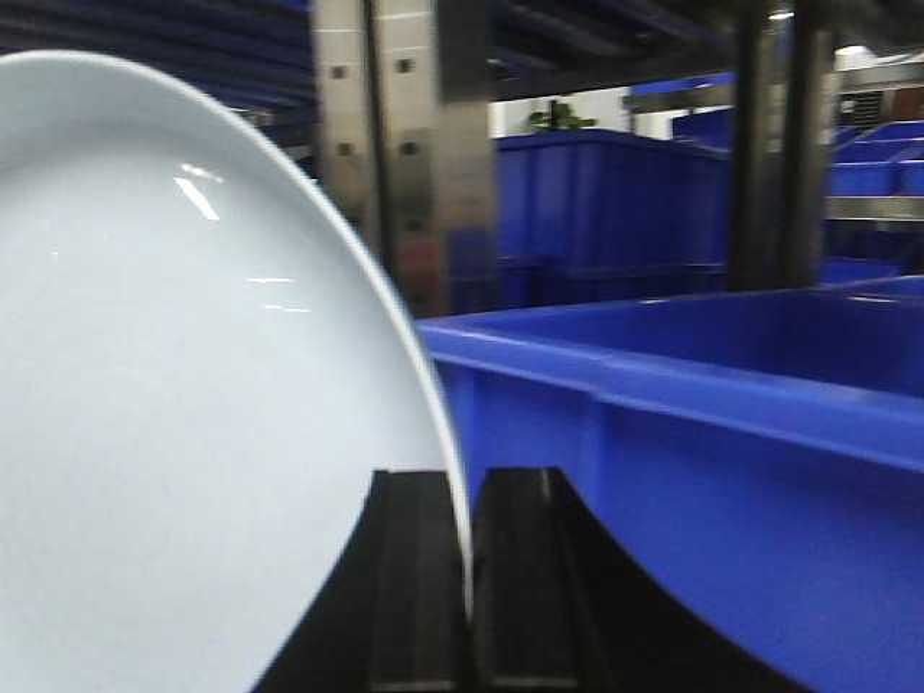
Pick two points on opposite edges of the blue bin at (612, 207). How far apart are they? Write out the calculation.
Real size ≈ 16.1 cm
Edges: (612, 132), (612, 264)
Apparent size = 264 − 132 = 132 px
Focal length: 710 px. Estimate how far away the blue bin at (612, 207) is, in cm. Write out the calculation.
Distance from the camera = focal length × real size / apparent size = 710 × 16.1 / 132 = 86.6 cm
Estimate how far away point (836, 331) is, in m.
0.637
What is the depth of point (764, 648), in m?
0.231
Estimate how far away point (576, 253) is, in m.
0.870
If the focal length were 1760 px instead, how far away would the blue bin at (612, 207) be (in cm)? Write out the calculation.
Distance from the camera = focal length × real size / apparent size = 1760 × 16.1 / 132 = 214.7 cm
